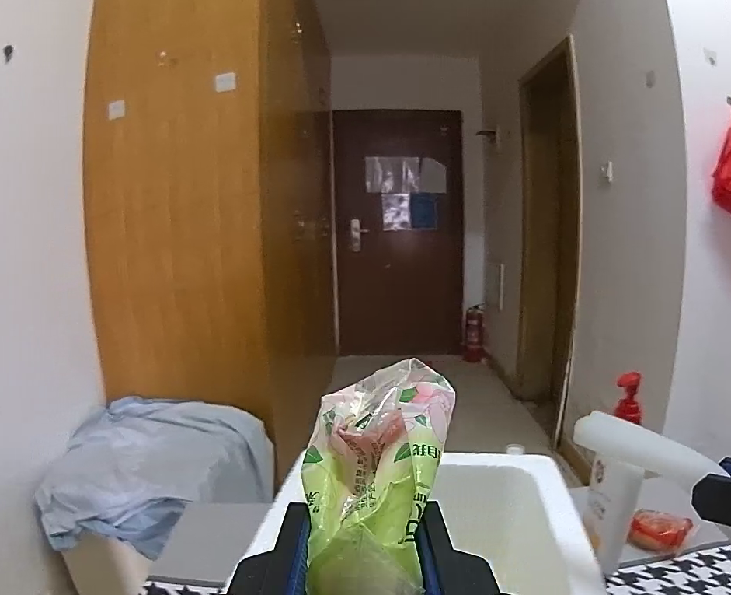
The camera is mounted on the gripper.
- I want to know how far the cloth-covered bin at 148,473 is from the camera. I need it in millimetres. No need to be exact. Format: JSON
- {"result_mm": 1038}
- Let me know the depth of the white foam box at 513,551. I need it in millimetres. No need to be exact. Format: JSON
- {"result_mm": 282}
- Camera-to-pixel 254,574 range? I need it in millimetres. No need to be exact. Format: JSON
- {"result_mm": 82}
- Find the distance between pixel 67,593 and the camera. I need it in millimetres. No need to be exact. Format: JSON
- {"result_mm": 974}
